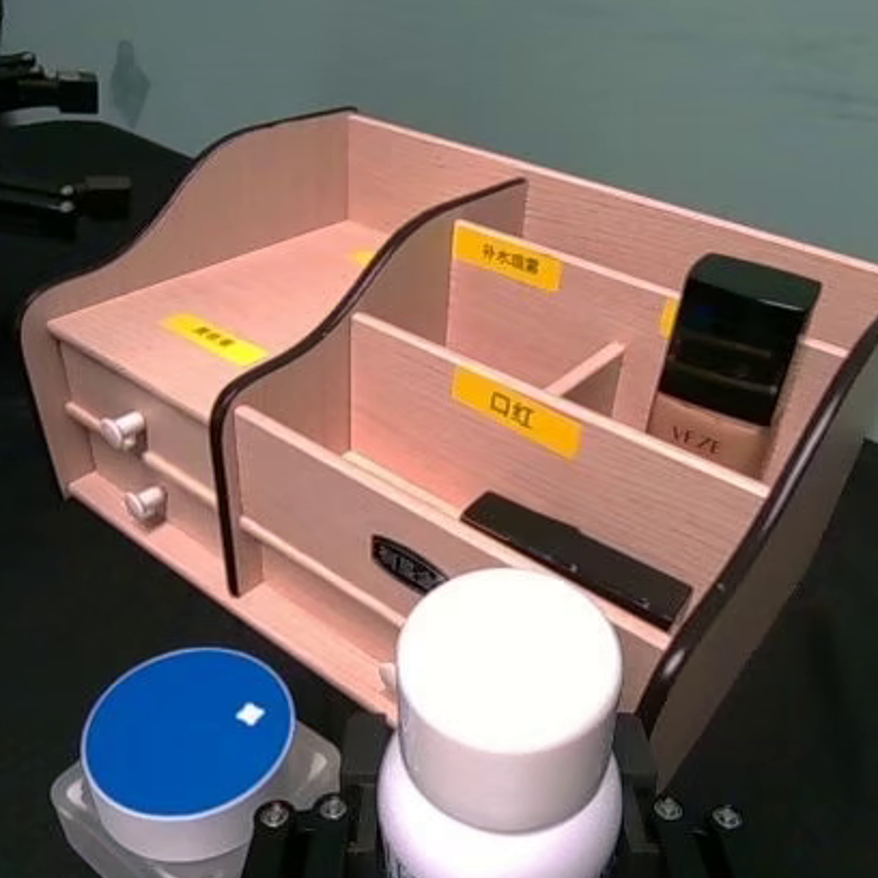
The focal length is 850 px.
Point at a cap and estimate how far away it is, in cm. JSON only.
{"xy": [511, 659], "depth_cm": 12.3}
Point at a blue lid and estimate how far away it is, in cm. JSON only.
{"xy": [190, 730], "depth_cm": 21.9}
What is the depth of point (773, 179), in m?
0.45
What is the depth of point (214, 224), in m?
0.38
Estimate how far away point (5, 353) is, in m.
0.47
